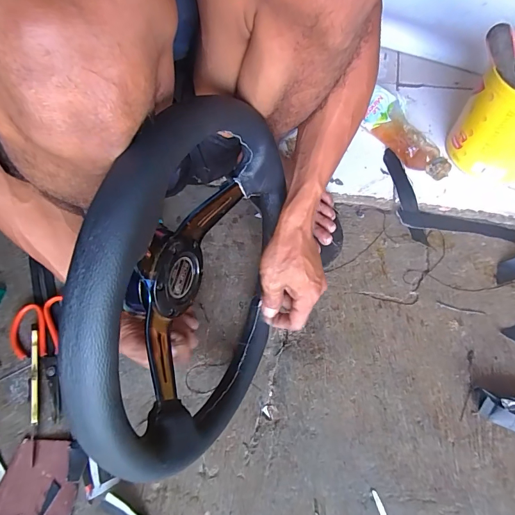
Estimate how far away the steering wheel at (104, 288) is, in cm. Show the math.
Opposite edges: (193, 97), (145, 481)
Actual size across the view ≈ 37.6 cm
Apparent size = √((193 - 145)² + (481 - 97)²) = 387 px
Focal length ≈ 360 px
Distance from the camera = focal length × actual size / apparent size = 360 × 37.6 / 387 = 35.0 cm
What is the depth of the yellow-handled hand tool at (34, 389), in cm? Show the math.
Opposite edges: (35, 328), (34, 464)
Actual size across the view ≈ 17.9 cm
Apparent size = √((35 - 34)² + (464 - 328)²) = 136 px
Distance from the camera = focal length × actual size / apparent size = 360 × 17.9 / 136 = 47.4 cm
